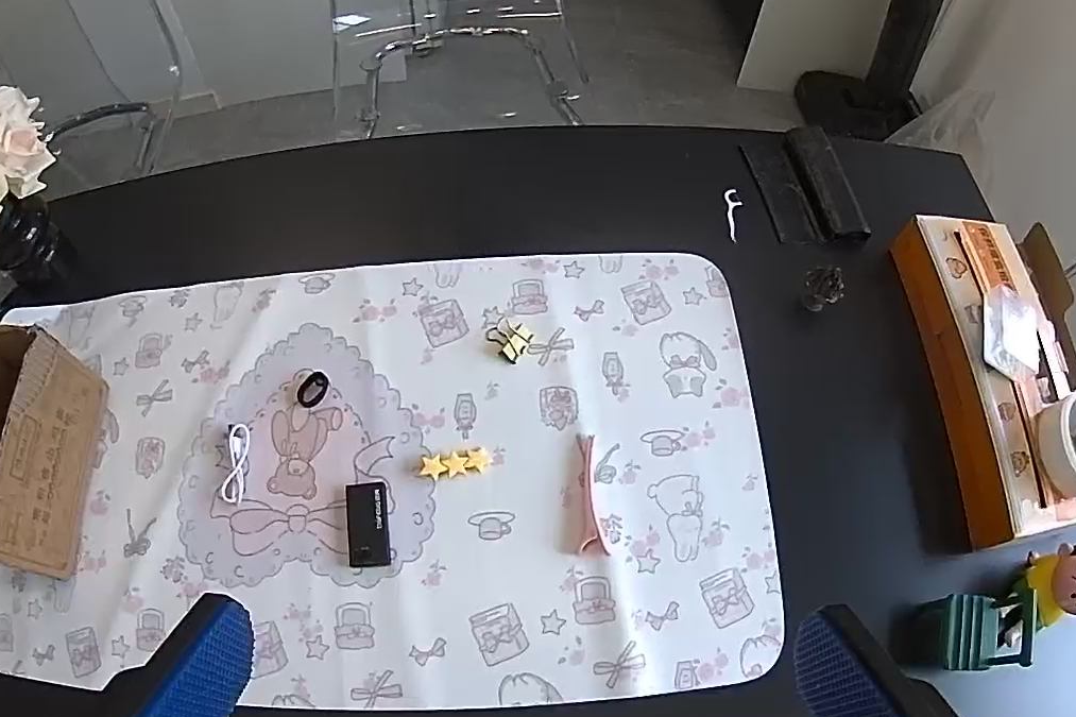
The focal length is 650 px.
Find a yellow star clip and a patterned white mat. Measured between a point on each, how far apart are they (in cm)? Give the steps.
Yellow star clip: at (454, 463), depth: about 53.7 cm
Patterned white mat: at (521, 670), depth: about 48.5 cm
Gap in the image plane: about 16.9 cm
Depth gap = 53.7 - 48.5 = 5.2 cm
Total distance = sqrt(gap in the image plane^2 + depth gap^2) = sqrt(16.9^2 + 5.2^2) = 17.7 cm
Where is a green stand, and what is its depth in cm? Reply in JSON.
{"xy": [974, 633], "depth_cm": 45.1}
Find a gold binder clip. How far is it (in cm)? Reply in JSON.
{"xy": [512, 338], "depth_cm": 57.7}
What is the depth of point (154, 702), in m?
0.077
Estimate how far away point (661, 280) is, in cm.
60.9
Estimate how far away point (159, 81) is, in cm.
147.9
